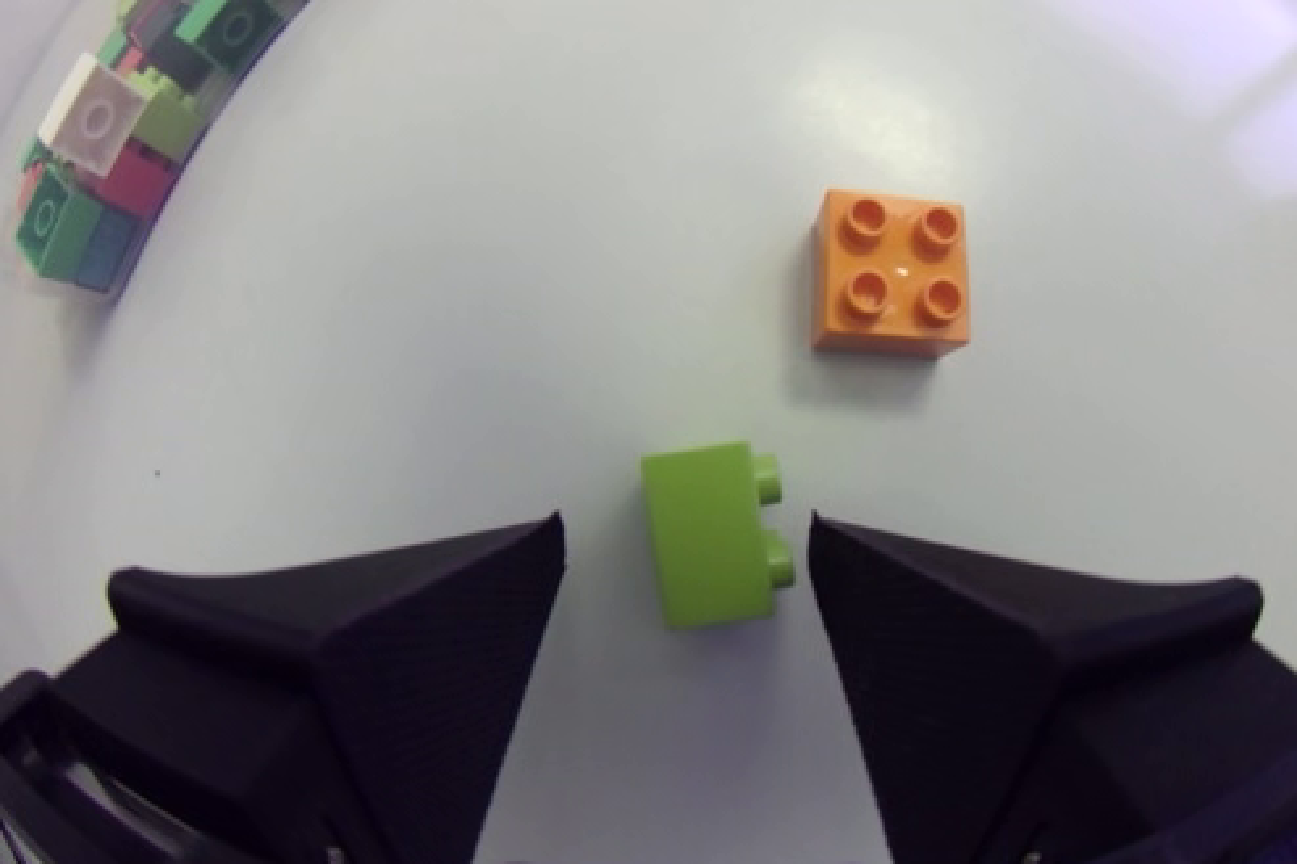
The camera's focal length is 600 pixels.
Q: Grasp planning: width of the green brick at [723, 560]? Answer in inches.
A: 0.8 in.
